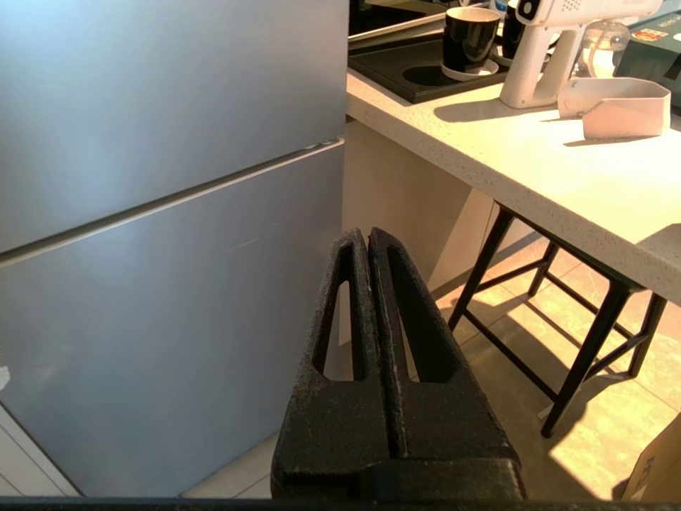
**Question:** Work out how far point 667,269 is from the camera's viewpoint.
Options: 6.0 cm | 12.0 cm | 23.9 cm | 47.8 cm
**Answer:** 47.8 cm

**Question:** What's the as-the-crow-flies distance from point 511,258 to point 220,402?
Options: 271.5 cm | 56.4 cm | 123.8 cm
**Answer:** 123.8 cm

**Question:** Range to point 220,402?
Options: 95.1 cm | 293.4 cm | 54.2 cm | 167.0 cm
**Answer:** 95.1 cm

